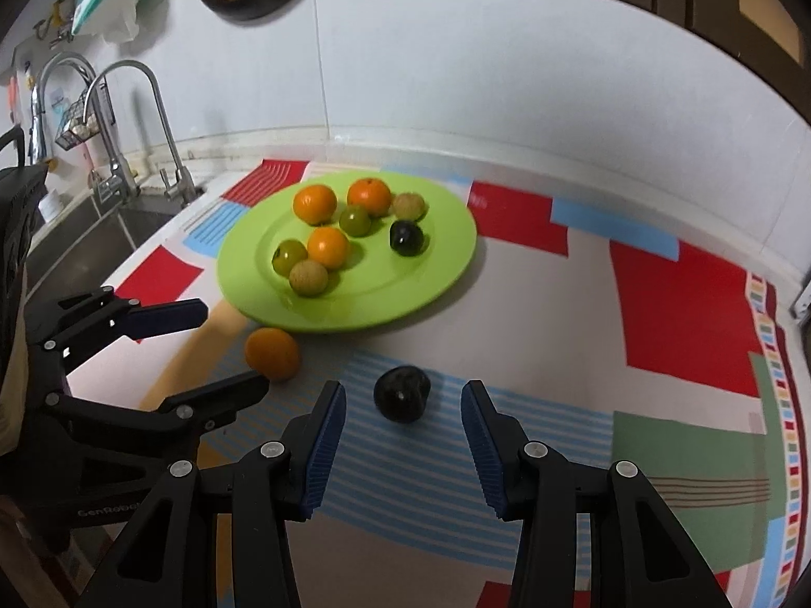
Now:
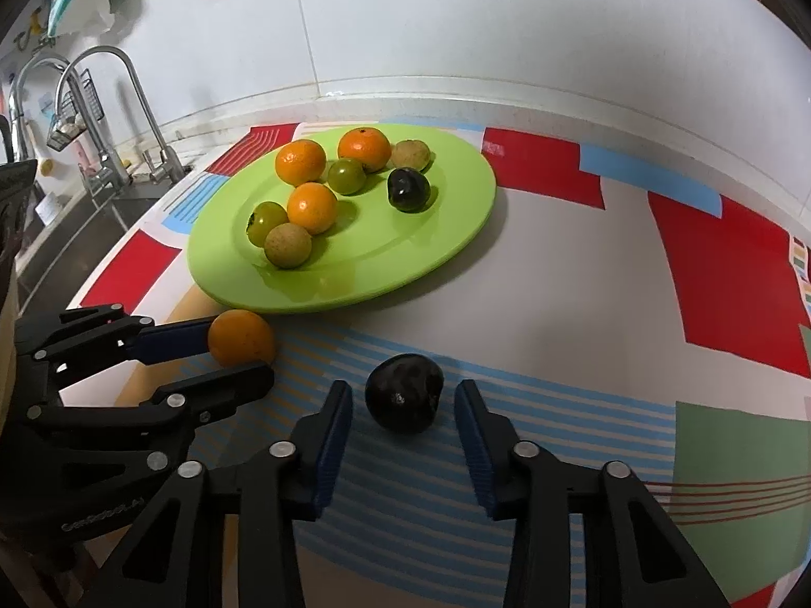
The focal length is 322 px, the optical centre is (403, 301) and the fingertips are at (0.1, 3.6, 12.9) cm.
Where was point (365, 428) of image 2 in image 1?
[369, 420]
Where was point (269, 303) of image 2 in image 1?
[290, 323]
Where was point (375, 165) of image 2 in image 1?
[378, 212]
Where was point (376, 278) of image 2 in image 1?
[379, 309]
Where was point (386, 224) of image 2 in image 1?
[387, 264]
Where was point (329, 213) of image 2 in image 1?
[343, 253]
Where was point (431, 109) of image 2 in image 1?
[426, 161]
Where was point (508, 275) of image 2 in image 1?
[483, 310]
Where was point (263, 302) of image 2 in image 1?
[286, 322]
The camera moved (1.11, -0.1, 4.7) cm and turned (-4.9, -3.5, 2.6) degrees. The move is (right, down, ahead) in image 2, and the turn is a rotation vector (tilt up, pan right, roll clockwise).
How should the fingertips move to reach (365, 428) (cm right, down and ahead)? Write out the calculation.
In image 1: (369, 420)
Lens distortion: small
With the camera's turn undone = (369, 420) rotated by (4.9, 3.5, -2.6) degrees = (394, 390)
Parallax in y = 390 - 428 = -38 px
Pixels from centre = 390 - 301 = 89 px
Depth = (focal length · move down - pixels from centre · move ahead) / parallax = (322 · (-0.1) - 89 · 4.7) / (-38) = (-32.2 - 418.3) / (-38) = -450.5 / (-38) = 11.9 cm
Right of the camera ≈ -1.5 cm
Down from the camera ≈ 4.9 cm
From the fingertips = (right, down, depth) - fingertips = (-1.5, 4.9, 11.9) - (0.1, 3.6, 12.9) = (-1.6, 1.3, -1.0) cm
Would the fingertips close on that exact spot? yes
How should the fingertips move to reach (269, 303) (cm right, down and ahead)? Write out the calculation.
In image 1: (290, 323)
Lens distortion: too large to triangulate
Depth ≈ 14.2 cm
Right of the camera ≈ -6.3 cm
Down from the camera ≈ 0.1 cm
From the fingertips = (right, down, depth) - fingertips = (-6.3, 0.1, 14.2) - (0.1, 3.6, 12.9) = (-6.4, -3.5, 1.3) cm
Would the fingertips close on that exact spot? no
